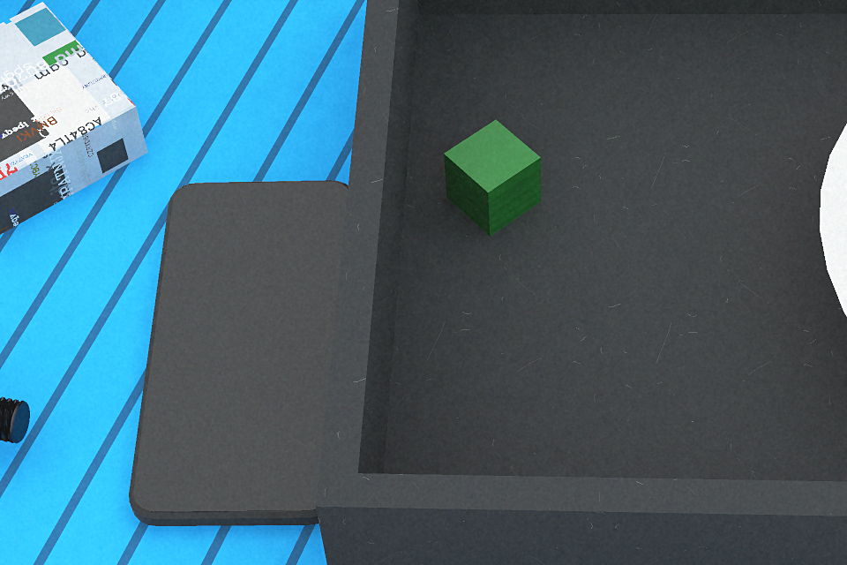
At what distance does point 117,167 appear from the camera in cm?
76.5

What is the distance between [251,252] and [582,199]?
13.3 centimetres

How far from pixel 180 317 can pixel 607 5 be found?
0.233m

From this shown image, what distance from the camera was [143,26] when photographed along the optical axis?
81.7 centimetres

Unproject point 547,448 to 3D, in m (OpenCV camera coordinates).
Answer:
(0.044, 0.059, 0.670)

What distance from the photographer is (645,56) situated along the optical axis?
0.785 m

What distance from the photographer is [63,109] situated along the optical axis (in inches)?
29.46

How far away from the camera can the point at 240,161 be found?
0.766 metres

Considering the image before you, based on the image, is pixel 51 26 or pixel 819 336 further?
pixel 51 26

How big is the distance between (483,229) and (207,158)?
122mm

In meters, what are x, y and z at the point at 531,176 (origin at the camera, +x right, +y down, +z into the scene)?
(0.042, -0.041, 0.723)

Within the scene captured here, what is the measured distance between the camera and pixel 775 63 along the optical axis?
0.779 metres

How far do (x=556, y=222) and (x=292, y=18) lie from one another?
164 mm

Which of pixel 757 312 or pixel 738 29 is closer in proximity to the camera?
pixel 757 312

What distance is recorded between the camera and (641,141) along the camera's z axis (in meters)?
0.756

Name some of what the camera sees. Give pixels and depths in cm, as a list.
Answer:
- phone (240, 355): 69.6 cm

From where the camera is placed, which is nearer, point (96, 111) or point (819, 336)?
point (819, 336)

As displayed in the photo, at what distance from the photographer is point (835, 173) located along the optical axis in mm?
688
